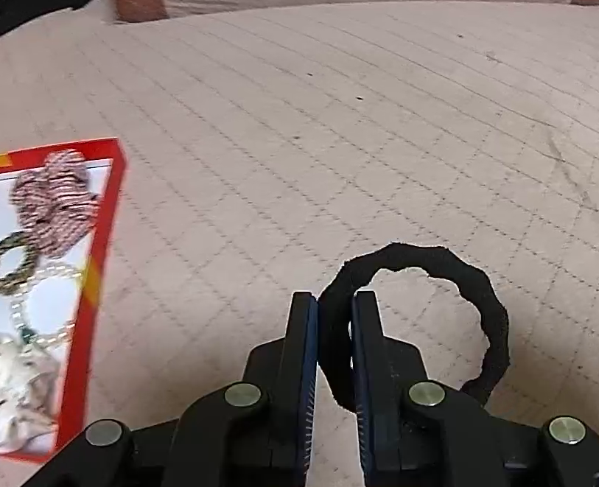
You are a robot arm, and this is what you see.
Query: Which sits in front relative to the camera, the spot at pixel (x=565, y=118) or the spot at pixel (x=474, y=454)? Reply in plain English.
Result: In the depth comparison of the spot at pixel (x=565, y=118) and the spot at pixel (x=474, y=454), the closer one is the spot at pixel (x=474, y=454).
Query: Camera distance of the spot at pixel (x=438, y=89)? [mm] Reply in plain English.
Result: Looking through the camera, the spot at pixel (x=438, y=89) is about 405 mm away.
Query: Please give distance of the spot at pixel (x=432, y=146) from the spot at pixel (x=474, y=454). [mm] Reply in plain English.
Result: The 3D distance between the spot at pixel (x=432, y=146) and the spot at pixel (x=474, y=454) comes to 332 mm.
Query: Along the viewing direction, how far away is the spot at pixel (x=302, y=230)? [mm] Reply in plain English.
Result: Judging by eye, the spot at pixel (x=302, y=230) is 324 mm from the camera.
Query: How much distance lies between the spot at pixel (x=302, y=230) and the spot at pixel (x=337, y=116), point to point? [mm] Reply in plain English.
Result: The estimated distance from the spot at pixel (x=337, y=116) to the spot at pixel (x=302, y=230) is 127 mm.
Query: Could you work out the distance between the spot at pixel (x=438, y=89) and the spot at pixel (x=150, y=146)? [mm] Reply in plain English.
Result: A string stretched from the spot at pixel (x=438, y=89) to the spot at pixel (x=150, y=146) would measure 277 mm.
Query: What's the distance to the spot at pixel (x=337, y=116) from the camera position? [mm] Reply in plain English.
Result: Measured from the camera, the spot at pixel (x=337, y=116) is 391 mm away.
Query: Is the spot at pixel (x=150, y=146) less than 920 mm out from the lens? Reply YES or NO.
Result: YES.
